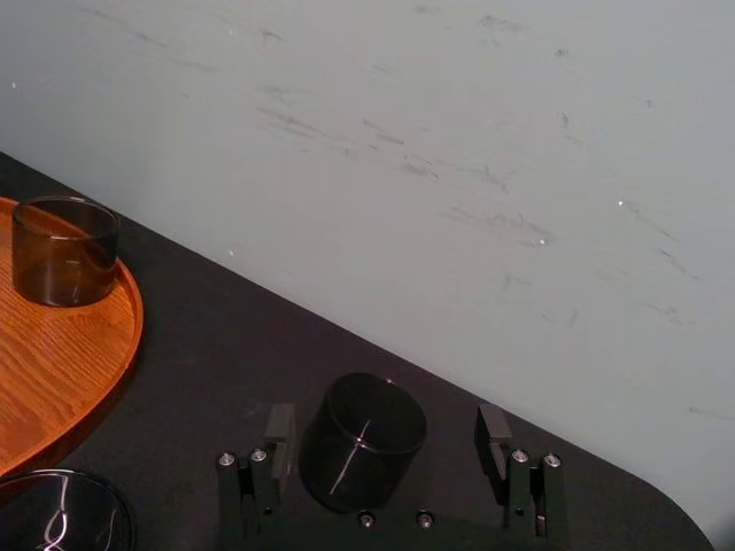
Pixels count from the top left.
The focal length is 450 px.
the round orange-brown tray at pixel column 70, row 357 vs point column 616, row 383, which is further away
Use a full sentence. Of the round orange-brown tray at pixel column 70, row 357 and point column 616, row 383, the one sitting further away is point column 616, row 383.
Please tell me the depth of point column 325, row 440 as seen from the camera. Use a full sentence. The depth of point column 325, row 440 is 26.5 cm.
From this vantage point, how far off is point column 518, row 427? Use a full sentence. The picture puts point column 518, row 427 at a depth of 41.8 cm.
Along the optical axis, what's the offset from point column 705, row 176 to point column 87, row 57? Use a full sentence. Relative to point column 705, row 176, point column 87, row 57 is further back by 12.1 cm.
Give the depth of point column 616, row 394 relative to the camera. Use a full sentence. The camera depth at point column 616, row 394 is 40.0 cm.
